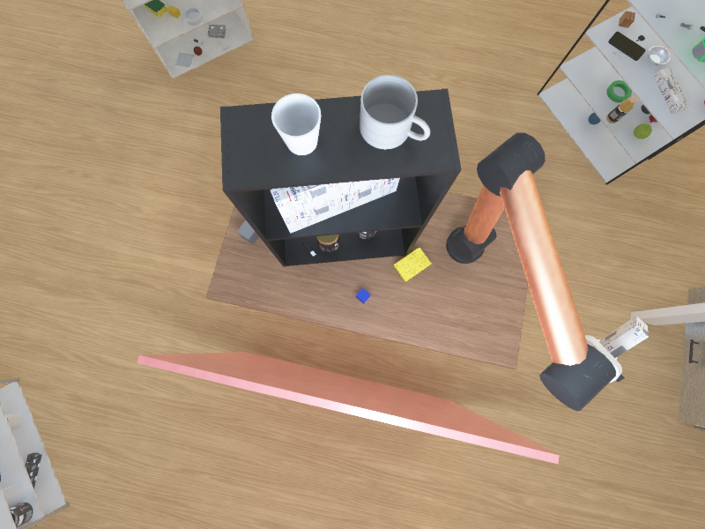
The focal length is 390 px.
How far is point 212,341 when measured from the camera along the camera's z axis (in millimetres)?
1976

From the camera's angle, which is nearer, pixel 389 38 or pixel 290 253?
pixel 290 253

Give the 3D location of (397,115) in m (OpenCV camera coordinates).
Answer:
(0.082, -0.268, 0.706)

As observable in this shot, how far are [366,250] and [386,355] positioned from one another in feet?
2.766

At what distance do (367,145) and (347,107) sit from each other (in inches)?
3.30

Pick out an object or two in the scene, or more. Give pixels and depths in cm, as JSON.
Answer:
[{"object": "mug", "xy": [389, 108], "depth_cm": 70.9}, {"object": "sponge", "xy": [411, 264], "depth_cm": 128.1}, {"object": "cup", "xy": [298, 122], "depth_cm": 68.7}]

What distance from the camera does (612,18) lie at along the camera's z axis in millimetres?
1853

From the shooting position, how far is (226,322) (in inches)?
78.61

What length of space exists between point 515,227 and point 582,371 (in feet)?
1.010

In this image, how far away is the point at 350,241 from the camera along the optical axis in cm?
131.3

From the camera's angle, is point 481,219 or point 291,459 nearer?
point 481,219

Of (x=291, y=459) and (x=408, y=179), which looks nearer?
(x=408, y=179)

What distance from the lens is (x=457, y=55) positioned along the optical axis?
2.343 meters

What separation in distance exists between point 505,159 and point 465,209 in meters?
0.560

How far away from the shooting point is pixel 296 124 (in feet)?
2.263

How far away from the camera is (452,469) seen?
73.28 inches

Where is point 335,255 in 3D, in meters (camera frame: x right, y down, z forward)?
(-0.057, -0.031, 1.303)

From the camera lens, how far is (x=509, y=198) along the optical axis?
820 millimetres
